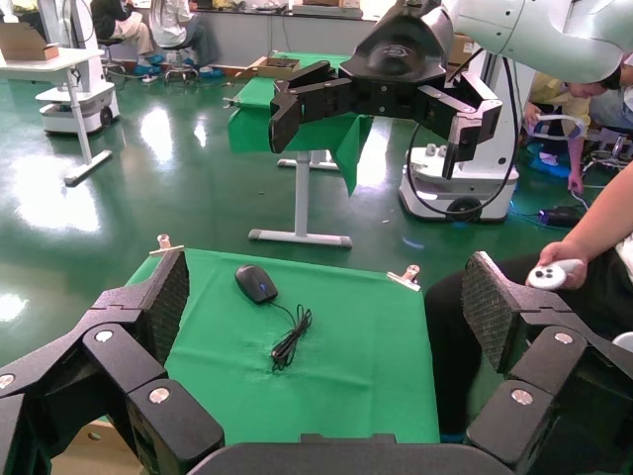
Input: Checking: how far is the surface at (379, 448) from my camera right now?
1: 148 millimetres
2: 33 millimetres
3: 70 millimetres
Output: 3
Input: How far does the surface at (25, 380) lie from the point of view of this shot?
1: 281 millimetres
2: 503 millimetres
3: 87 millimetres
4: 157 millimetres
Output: 3
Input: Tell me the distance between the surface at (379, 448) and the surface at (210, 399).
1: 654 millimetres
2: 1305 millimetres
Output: 1
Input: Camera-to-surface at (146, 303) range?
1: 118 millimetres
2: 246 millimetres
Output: 1
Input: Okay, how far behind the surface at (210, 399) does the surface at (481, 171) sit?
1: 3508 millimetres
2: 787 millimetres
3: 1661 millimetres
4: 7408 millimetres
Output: 3
